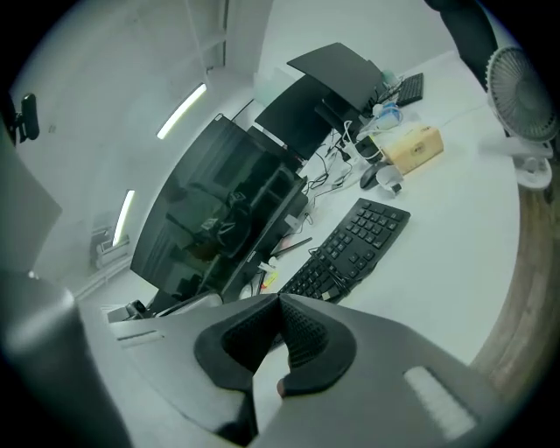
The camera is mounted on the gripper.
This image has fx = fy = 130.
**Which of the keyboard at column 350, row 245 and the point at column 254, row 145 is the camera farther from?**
Looks like the point at column 254, row 145.

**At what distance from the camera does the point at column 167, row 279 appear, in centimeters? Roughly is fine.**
Roughly 36 cm from the viewpoint.

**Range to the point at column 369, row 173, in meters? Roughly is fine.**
The point at column 369, row 173 sits about 0.28 m away.

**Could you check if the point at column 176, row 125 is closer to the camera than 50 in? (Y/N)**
N.

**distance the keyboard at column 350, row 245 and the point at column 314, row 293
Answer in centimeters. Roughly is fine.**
About 12 cm, straight-line.

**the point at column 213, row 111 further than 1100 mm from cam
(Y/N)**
Y.

